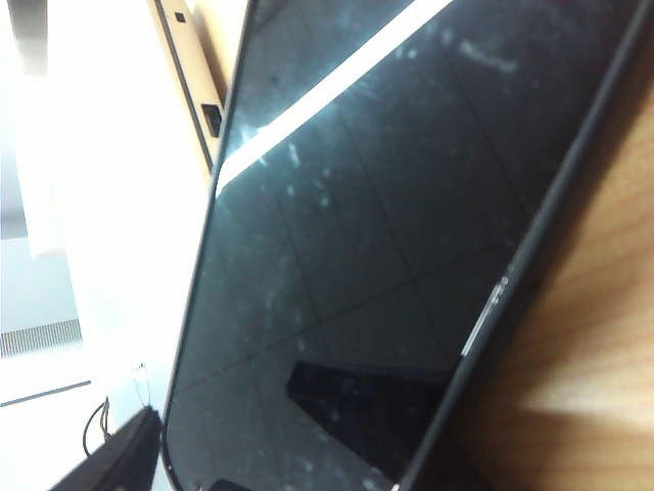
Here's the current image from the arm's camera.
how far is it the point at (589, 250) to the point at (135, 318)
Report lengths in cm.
20.5 centimetres
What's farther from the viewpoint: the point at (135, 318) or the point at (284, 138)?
The point at (135, 318)
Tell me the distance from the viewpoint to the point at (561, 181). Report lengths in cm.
6.3 centimetres
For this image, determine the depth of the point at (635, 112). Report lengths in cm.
6.1 centimetres
